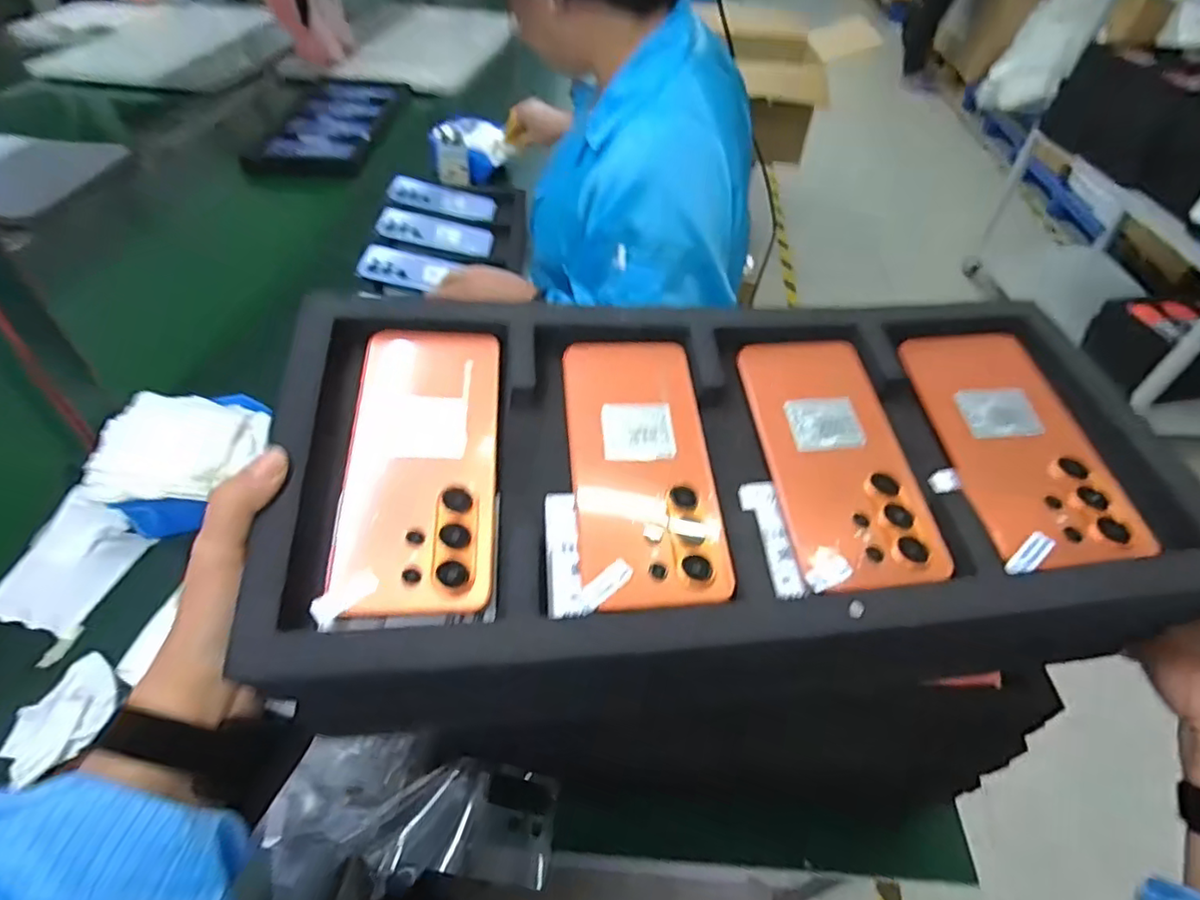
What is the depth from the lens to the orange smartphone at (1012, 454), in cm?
35.8
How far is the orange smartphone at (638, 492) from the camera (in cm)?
34.9
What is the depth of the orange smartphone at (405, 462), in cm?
33.8
